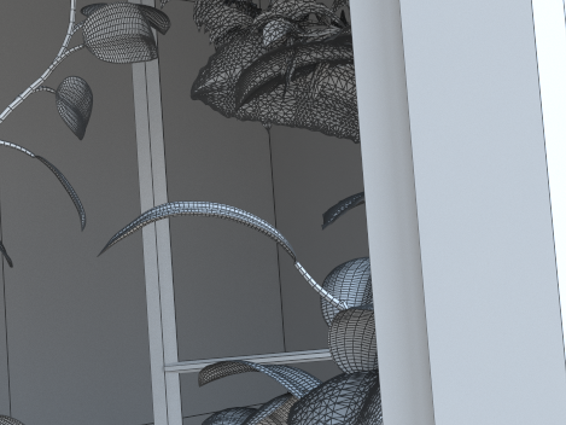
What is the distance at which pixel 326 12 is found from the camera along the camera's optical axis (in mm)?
1529

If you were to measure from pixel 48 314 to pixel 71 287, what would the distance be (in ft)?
0.87

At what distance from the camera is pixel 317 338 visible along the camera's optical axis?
29.9ft

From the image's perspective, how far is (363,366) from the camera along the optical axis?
35.4 inches

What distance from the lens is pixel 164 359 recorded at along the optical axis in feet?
6.78

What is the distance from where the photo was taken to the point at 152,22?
4.76ft

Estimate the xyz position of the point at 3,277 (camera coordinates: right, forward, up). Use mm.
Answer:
(-1992, 7896, -459)

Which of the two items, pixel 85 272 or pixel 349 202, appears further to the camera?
pixel 85 272

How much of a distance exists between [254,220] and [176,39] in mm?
8313

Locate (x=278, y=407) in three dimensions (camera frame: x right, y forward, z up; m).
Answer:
(0.00, 0.93, -0.17)

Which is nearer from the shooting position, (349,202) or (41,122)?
(349,202)

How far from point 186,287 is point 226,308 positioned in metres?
0.43

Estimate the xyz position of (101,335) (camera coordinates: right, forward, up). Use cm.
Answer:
(-137, 835, -93)

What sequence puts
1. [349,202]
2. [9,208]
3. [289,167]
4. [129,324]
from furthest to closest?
[289,167]
[129,324]
[9,208]
[349,202]

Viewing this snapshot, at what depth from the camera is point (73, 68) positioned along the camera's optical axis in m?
8.41

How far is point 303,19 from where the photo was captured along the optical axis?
160cm

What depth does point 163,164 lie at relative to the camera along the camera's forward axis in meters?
2.09

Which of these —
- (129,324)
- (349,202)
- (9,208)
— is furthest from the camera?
(129,324)

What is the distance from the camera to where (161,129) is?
210 centimetres

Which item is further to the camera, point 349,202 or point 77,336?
point 77,336

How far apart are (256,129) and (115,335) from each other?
225 cm

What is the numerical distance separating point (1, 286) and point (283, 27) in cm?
676

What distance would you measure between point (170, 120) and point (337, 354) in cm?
815
